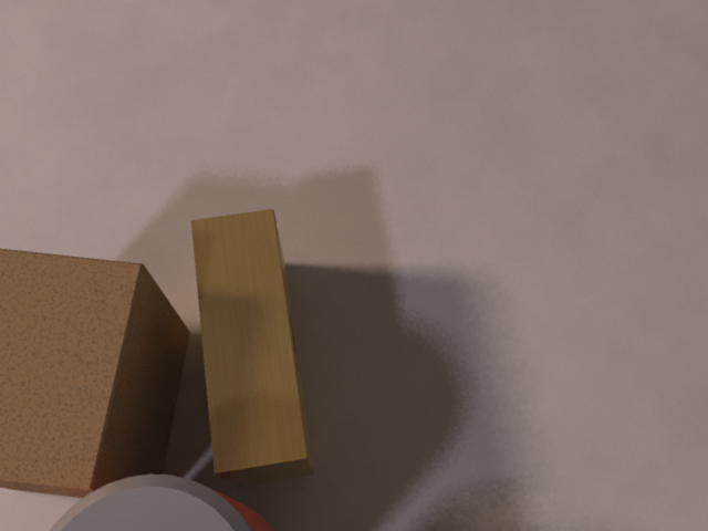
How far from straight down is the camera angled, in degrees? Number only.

21

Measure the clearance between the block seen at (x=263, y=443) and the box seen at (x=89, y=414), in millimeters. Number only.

15

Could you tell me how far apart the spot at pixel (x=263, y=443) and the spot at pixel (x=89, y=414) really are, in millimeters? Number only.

64

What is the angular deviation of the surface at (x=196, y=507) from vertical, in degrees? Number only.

90

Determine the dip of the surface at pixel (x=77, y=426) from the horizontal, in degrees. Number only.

0

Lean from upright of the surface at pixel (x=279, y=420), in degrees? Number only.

90

